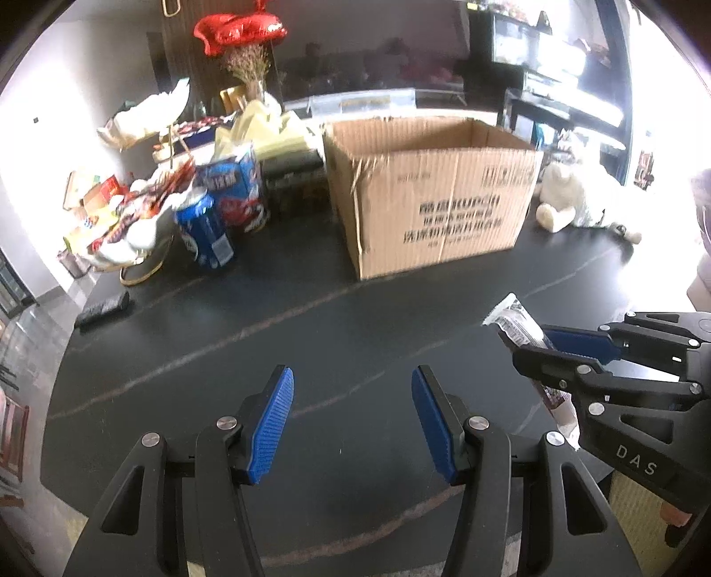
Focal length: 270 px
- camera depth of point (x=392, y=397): 22.8 cm.
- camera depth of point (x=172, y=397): 23.7 cm.
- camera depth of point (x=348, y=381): 24.2 cm.
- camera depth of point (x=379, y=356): 25.6 cm.
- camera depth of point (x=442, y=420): 8.0 cm.
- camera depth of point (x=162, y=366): 26.2 cm.
